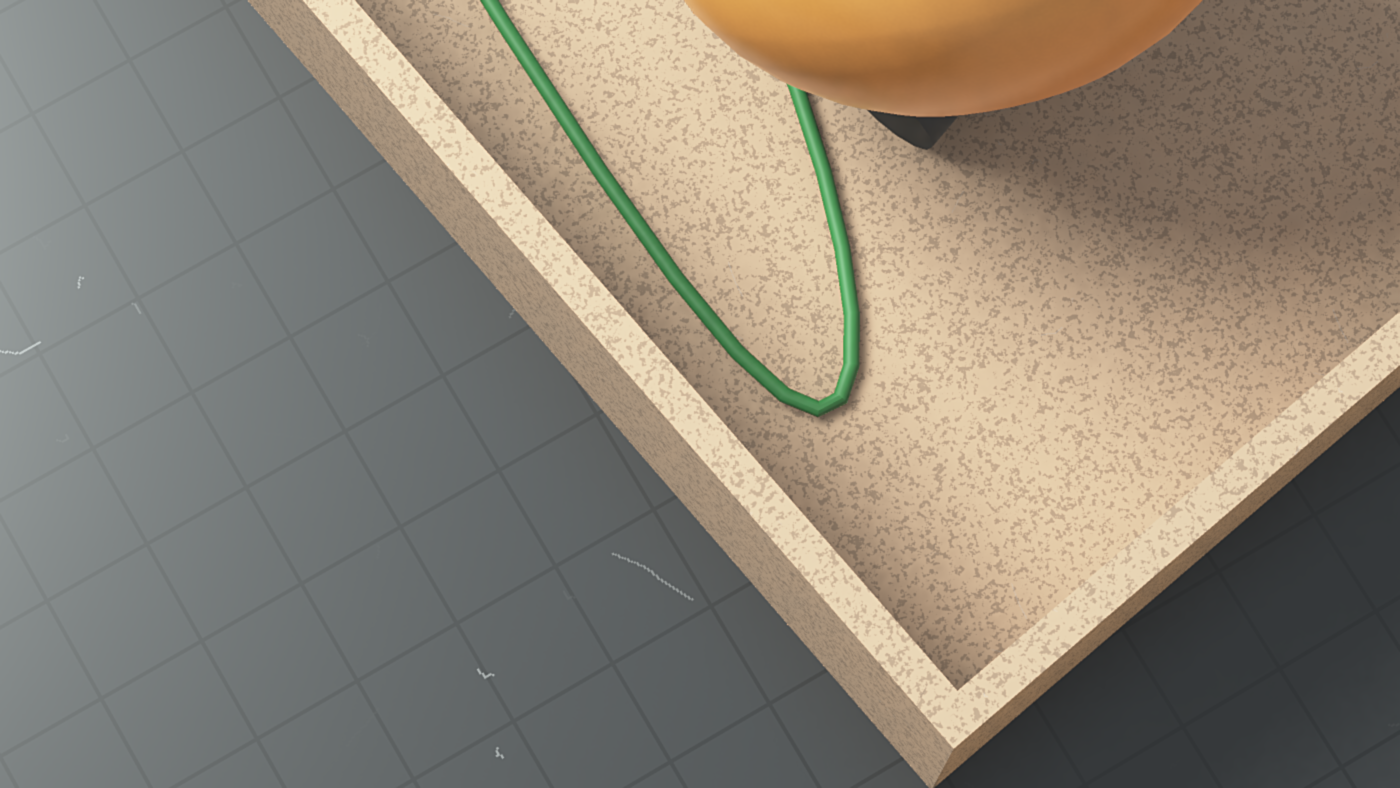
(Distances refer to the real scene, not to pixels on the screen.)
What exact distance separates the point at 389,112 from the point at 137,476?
11.0 cm

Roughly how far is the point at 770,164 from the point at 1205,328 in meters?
0.108

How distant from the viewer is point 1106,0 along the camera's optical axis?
726mm

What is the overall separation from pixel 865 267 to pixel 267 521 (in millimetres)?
149

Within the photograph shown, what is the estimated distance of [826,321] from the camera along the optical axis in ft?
2.748

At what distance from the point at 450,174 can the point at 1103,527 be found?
6.78 inches

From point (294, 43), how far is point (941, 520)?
0.609 ft

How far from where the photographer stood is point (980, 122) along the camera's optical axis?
0.848 meters

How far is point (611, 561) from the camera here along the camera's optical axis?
0.828 m

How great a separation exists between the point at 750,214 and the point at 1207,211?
4.18 inches

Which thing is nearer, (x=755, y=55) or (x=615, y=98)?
(x=755, y=55)

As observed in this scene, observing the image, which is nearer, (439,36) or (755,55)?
(755,55)

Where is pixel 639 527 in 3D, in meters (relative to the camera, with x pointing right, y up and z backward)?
(-0.014, -0.031, -0.830)

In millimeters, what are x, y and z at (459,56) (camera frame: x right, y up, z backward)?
(-56, 79, -852)

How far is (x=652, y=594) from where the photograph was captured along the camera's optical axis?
0.827 metres

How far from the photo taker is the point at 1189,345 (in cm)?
83.6

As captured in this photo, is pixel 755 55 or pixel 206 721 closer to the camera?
pixel 755 55

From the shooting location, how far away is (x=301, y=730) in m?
0.820

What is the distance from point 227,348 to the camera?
0.839 m

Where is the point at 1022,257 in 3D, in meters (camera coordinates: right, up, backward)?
(0.075, 0.032, -0.841)

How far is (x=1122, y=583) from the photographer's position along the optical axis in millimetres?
751
